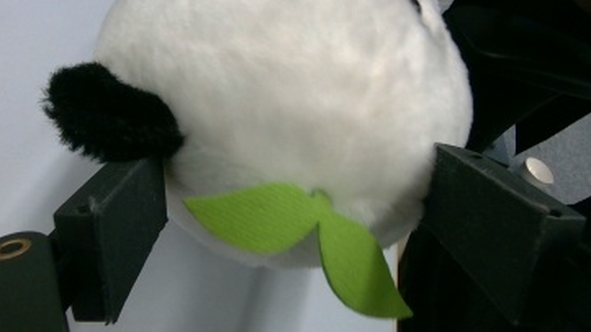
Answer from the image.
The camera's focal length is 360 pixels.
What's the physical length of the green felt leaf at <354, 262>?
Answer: Maybe 0.026m.
